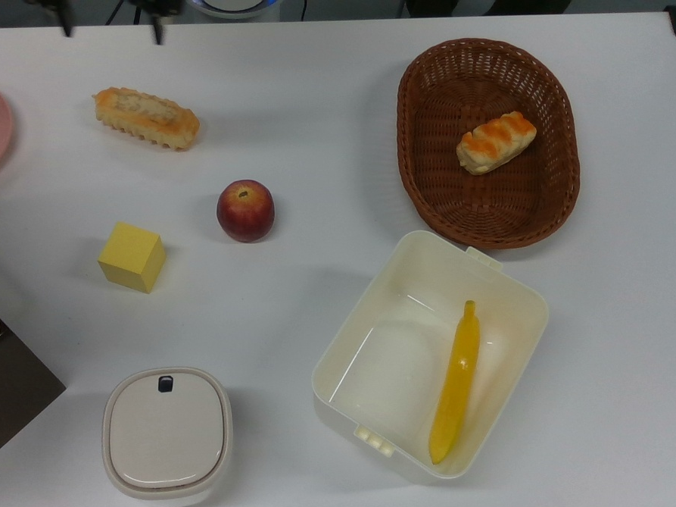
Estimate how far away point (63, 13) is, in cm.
65.8
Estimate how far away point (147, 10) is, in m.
0.636
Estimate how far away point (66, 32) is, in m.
0.675
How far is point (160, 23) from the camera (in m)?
0.657
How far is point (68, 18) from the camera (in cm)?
67.2
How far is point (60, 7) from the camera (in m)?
0.648
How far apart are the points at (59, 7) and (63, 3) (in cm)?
1.1
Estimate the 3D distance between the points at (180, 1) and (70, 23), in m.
0.124
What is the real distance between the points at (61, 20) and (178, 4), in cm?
12.3
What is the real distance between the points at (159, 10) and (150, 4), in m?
0.010
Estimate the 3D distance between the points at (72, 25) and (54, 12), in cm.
2.8
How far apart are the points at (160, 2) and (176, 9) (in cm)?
1.7
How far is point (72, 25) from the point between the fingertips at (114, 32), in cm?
4.3
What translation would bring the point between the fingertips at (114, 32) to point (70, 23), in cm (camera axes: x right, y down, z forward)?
-4.3, -0.6, -0.8
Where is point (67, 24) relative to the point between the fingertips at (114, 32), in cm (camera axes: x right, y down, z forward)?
-4.3, -0.3, -1.4
